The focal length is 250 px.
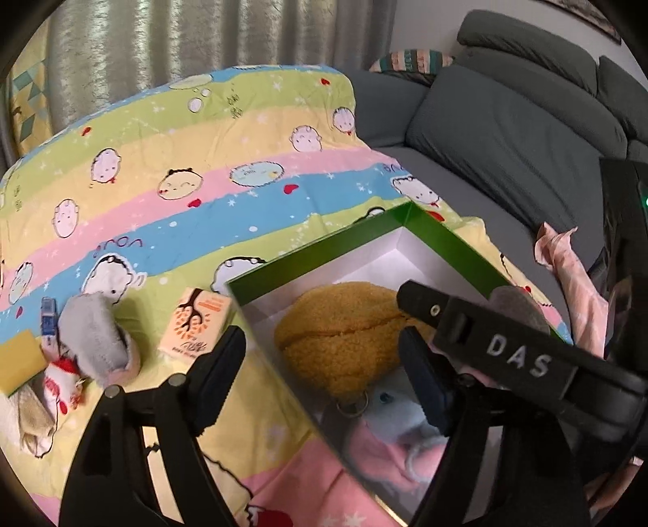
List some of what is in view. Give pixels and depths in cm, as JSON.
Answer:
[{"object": "blanket", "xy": [202, 202], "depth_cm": 36.1}, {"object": "sofa", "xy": [506, 134], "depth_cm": 46.2}, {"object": "mustard-orange fleecy plush", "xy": [344, 332], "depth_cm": 15.2}, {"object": "green box", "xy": [453, 239], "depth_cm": 22.1}]

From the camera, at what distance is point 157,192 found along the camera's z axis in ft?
1.245

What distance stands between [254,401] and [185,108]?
1.750 feet

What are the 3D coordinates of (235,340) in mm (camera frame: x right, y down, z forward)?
(-38, 32, 98)

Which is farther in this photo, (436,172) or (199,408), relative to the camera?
(436,172)

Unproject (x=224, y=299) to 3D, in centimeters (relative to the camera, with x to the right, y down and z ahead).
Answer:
(-9.5, 3.2, 22.1)

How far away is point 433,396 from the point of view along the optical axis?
0.072m

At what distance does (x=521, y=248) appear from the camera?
1.318 feet

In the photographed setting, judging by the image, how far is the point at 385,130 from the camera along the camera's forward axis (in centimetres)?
66.9

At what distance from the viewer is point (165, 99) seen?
0.352 meters

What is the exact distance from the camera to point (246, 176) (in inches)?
16.44

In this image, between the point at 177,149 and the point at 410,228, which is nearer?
the point at 410,228

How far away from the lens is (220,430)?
15.9 cm

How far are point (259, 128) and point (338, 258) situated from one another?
15.84 inches

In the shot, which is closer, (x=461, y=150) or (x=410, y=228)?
(x=410, y=228)

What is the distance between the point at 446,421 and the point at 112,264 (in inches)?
15.44

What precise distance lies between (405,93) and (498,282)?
0.784m

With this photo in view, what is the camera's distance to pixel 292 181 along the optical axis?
0.407m
